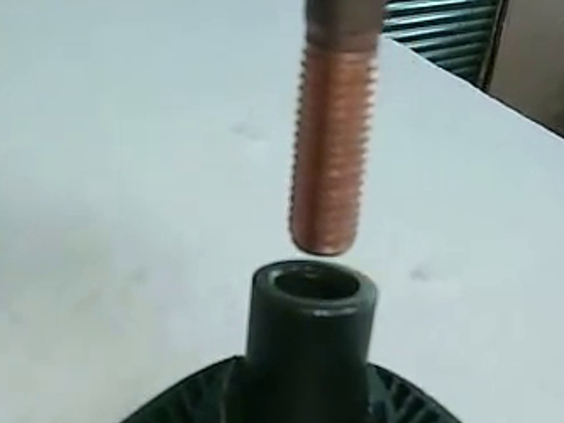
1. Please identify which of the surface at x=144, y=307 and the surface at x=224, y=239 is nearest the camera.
The surface at x=144, y=307.
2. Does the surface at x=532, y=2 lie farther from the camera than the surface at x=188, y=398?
Yes.
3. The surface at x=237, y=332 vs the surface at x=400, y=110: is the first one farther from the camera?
No.
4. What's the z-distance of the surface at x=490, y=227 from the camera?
15.7 inches.
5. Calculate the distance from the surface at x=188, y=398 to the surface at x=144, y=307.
7.3 inches.
